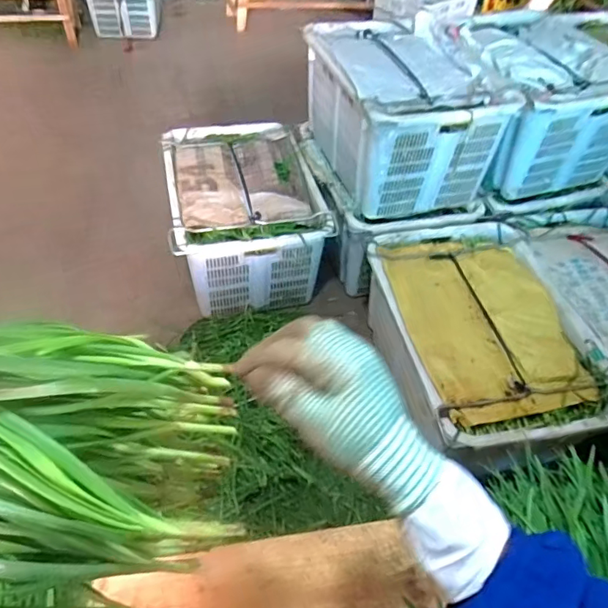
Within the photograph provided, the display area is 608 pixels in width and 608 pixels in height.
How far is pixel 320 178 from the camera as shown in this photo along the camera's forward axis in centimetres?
168.2

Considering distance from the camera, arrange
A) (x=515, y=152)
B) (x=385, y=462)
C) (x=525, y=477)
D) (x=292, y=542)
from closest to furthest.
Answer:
(x=385, y=462) < (x=292, y=542) < (x=525, y=477) < (x=515, y=152)

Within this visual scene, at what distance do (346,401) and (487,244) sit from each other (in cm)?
136.2

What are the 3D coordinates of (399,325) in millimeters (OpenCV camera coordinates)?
(254, 56, 1309)

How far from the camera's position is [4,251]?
1.97 meters

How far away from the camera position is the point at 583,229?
66.26 inches

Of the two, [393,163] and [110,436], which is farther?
[393,163]

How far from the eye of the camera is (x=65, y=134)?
2.56m

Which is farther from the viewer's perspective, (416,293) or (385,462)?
(416,293)

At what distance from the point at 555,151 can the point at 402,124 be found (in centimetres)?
61.8

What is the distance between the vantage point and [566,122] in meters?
1.44

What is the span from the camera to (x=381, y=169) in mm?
1398

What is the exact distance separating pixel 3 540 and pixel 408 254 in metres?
1.38

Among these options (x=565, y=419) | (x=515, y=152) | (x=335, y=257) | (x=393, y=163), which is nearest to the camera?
(x=565, y=419)

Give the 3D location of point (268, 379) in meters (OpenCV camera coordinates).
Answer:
(-0.022, 0.048, 0.308)

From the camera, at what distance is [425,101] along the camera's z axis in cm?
136.3

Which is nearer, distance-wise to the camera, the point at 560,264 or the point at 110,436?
the point at 110,436

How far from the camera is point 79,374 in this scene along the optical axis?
0.29 meters

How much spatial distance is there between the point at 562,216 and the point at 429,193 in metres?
0.55

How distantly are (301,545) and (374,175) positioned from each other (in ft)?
3.51

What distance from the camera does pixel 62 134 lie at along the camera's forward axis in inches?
100.72

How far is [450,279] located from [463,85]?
59.0 cm

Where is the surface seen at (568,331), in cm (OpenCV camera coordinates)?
(71.2, 7.3, 131.8)
